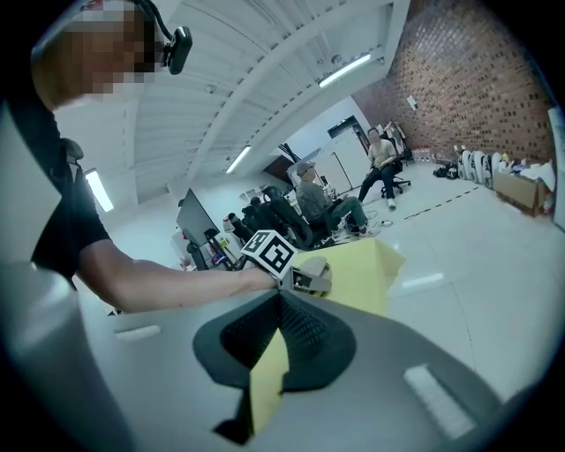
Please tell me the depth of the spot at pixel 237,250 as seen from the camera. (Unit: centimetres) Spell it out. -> Three hundred fifty-two centimetres.
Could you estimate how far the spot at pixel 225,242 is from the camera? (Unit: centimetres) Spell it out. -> Three hundred nine centimetres.
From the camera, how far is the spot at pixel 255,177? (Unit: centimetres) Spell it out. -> Five hundred eight centimetres.
